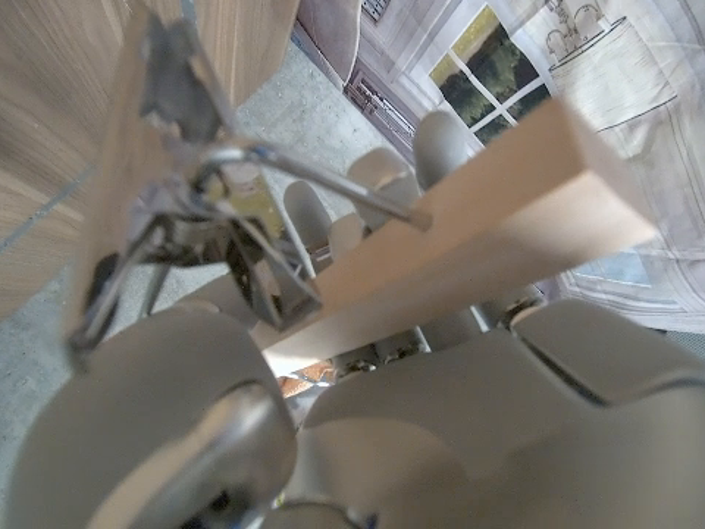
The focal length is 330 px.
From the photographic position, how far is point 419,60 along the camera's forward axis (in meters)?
0.591

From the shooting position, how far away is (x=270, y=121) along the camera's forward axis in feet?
2.618

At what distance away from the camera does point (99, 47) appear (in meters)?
0.335

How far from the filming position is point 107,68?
364mm

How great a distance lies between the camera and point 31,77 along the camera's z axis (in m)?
0.300

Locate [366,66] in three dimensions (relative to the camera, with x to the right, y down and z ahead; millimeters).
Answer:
(29, -363, 664)

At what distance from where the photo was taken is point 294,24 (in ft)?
2.268

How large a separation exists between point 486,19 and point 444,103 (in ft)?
0.532

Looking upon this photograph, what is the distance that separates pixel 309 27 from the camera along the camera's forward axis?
66.8 centimetres

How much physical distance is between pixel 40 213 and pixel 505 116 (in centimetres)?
71.0

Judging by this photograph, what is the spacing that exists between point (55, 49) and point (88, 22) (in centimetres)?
3.6

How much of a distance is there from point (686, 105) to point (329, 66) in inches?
23.66

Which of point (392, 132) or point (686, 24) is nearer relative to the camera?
point (686, 24)

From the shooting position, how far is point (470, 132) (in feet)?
2.078

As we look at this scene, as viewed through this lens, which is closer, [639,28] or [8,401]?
[639,28]

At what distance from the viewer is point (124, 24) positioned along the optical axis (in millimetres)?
340

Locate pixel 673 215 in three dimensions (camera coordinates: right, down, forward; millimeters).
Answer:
(445, -62, 436)

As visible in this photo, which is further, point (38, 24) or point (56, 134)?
point (56, 134)

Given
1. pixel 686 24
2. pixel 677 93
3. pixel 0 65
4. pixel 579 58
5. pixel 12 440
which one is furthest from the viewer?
pixel 12 440

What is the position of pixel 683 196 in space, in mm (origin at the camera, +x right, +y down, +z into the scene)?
(432, -82, 410)

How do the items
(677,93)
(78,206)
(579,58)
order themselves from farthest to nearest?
1. (78,206)
2. (579,58)
3. (677,93)

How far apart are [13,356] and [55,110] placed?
0.484 m
